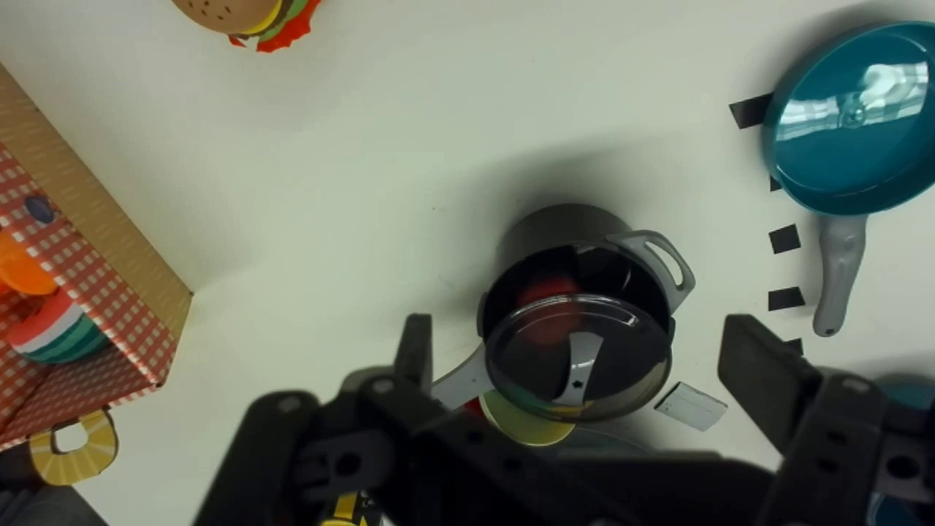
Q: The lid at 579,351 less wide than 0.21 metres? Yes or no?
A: yes
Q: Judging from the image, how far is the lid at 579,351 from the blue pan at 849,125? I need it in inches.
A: 8.9 inches
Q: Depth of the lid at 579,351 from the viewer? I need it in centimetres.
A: 31.0 centimetres
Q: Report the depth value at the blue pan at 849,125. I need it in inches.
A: 13.3 inches
